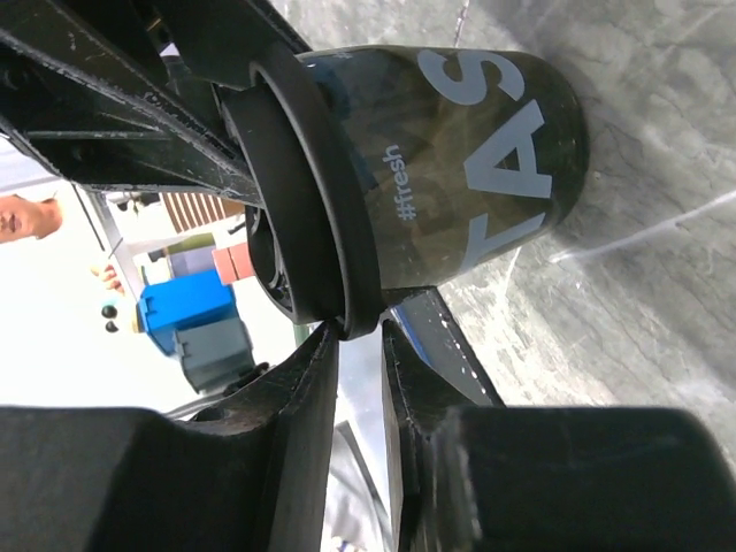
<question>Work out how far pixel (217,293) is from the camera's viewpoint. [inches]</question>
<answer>Approx. 99.8 in.</answer>
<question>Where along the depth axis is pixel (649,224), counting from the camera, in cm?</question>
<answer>Approx. 13.7 cm.</answer>
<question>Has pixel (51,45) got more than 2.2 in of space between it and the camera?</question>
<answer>Yes.</answer>
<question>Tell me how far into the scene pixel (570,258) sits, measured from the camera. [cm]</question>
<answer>Approx. 17.3 cm.</answer>
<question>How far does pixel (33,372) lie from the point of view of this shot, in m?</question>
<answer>Approx. 2.410 m.</answer>
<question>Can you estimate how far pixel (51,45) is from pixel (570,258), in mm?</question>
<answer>Approx. 174 mm.</answer>
